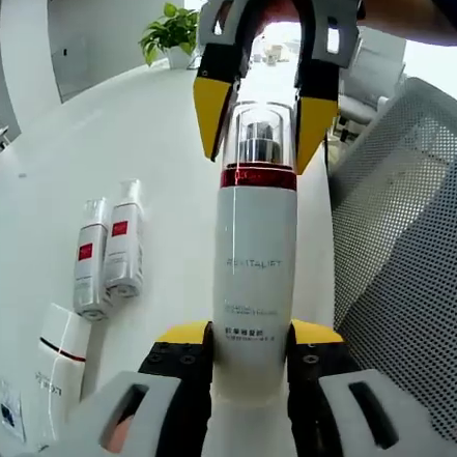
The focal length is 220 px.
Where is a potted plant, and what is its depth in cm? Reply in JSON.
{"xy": [176, 45], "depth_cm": 73.5}
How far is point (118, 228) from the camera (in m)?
0.166
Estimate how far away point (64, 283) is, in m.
0.155
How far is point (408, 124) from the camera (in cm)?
16.3
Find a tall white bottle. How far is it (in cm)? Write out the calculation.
Position in the image: (257, 198)
Endpoints: (216, 252), (294, 255)
Apparent span = sqrt((294 - 216)^2 + (255 - 252)^2) = 78 px
Physical span ≈ 3.6 cm
Distance = focal length * physical span / apparent span = 220 * 3.6 / 78 = 10.2 cm
